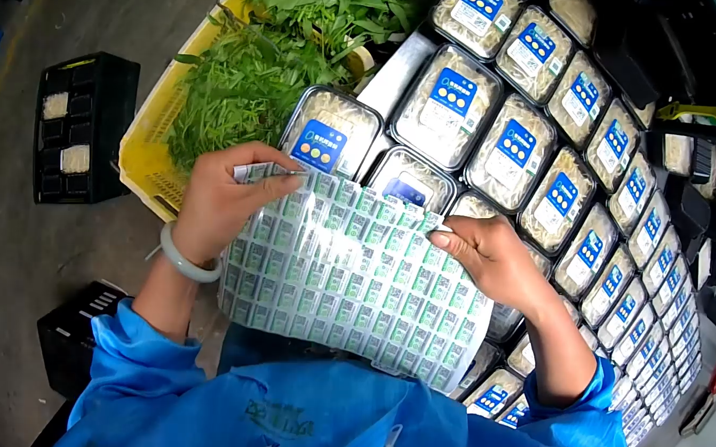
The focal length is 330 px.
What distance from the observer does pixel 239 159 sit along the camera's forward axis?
25.4cm

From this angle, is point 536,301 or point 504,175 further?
point 504,175

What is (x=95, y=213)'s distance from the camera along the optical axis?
3.465ft

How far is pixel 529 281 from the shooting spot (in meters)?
0.26

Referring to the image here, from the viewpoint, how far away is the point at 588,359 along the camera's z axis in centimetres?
27.7

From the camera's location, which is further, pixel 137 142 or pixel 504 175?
pixel 137 142

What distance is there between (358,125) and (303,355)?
368 mm

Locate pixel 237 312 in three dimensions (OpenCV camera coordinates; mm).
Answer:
(-116, 85, 294)

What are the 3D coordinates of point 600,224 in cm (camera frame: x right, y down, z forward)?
(47.4, -1.4, 51.4)

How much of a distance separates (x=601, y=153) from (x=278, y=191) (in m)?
0.56

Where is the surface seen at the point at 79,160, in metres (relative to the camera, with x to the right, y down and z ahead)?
(-0.966, -0.259, 0.832)

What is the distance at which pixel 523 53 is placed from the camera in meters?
0.43

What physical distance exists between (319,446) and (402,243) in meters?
0.19

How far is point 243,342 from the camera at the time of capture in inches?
21.60

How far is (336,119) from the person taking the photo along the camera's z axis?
438 mm

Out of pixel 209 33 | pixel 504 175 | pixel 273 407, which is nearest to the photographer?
pixel 273 407

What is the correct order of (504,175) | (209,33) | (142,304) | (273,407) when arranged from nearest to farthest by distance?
1. (273,407)
2. (142,304)
3. (504,175)
4. (209,33)

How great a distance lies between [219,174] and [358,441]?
22.9 centimetres

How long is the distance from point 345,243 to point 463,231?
0.358 feet

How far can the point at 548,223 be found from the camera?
501 millimetres

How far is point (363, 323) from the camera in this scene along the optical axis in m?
0.32

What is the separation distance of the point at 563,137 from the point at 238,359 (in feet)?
2.25

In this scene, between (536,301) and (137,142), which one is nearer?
(536,301)
